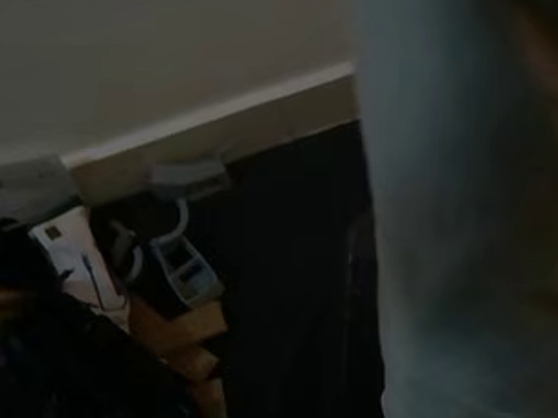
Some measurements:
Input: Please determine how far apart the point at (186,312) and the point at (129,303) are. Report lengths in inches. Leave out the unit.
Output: 2.0
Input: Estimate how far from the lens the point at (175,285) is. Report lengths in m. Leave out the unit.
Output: 0.715
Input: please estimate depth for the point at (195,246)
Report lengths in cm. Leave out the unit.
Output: 73.5
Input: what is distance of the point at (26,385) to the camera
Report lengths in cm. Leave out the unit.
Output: 61.3
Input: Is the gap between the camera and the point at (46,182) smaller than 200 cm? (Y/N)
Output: Y
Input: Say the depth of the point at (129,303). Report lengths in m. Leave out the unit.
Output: 0.718
